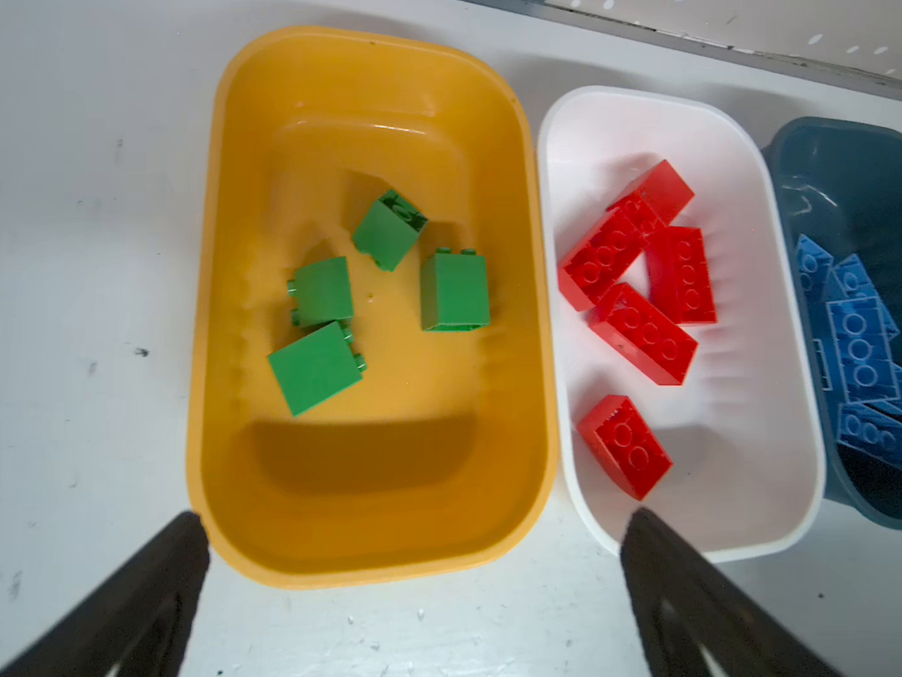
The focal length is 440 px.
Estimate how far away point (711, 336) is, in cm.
30.4
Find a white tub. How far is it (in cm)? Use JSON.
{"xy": [738, 495], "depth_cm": 26.3}
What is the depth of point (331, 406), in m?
0.248
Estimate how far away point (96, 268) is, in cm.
23.8
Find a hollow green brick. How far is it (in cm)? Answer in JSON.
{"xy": [386, 235], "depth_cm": 25.2}
